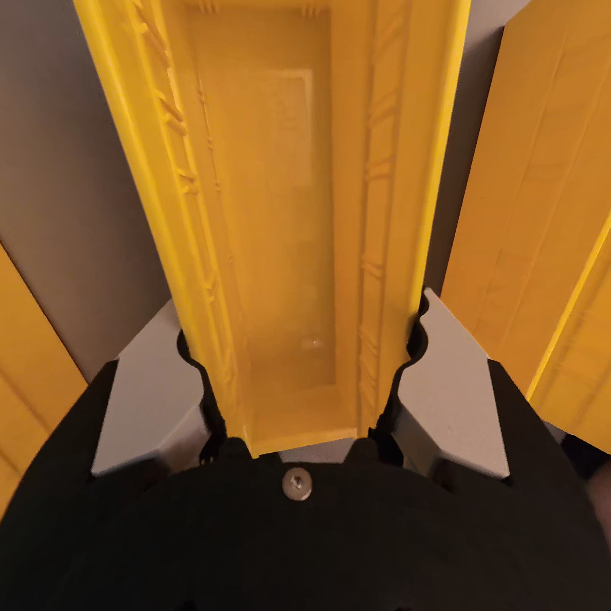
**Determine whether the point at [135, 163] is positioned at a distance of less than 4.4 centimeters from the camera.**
No.

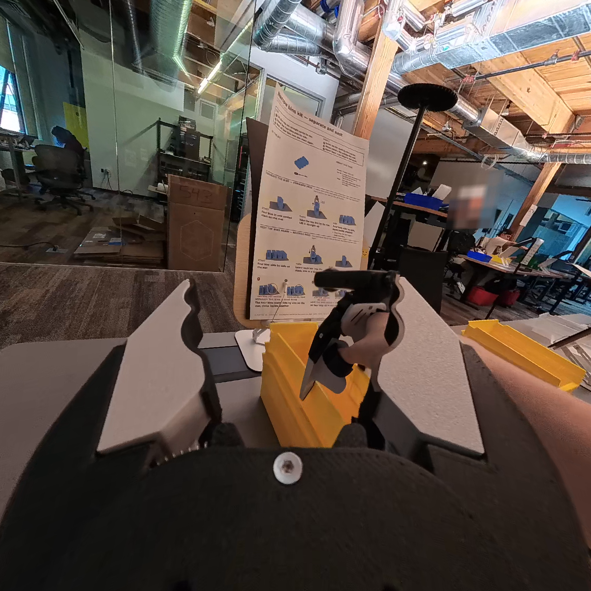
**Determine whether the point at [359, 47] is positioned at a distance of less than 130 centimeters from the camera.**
No.

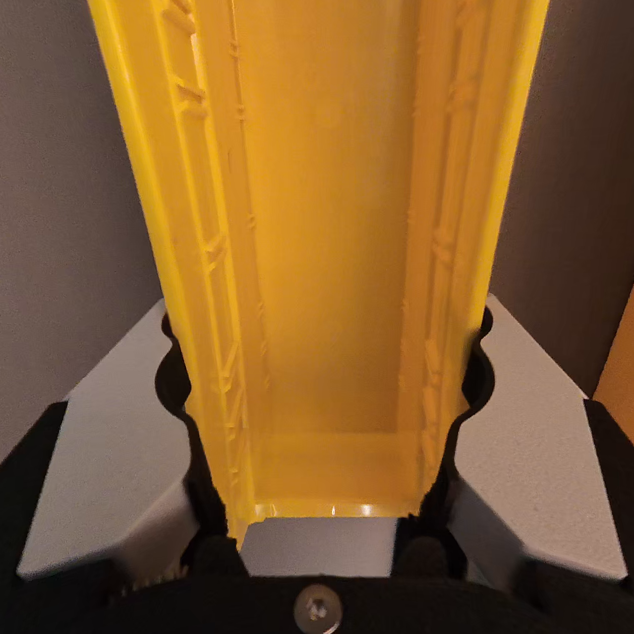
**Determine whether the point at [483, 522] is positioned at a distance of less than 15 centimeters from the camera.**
Yes.

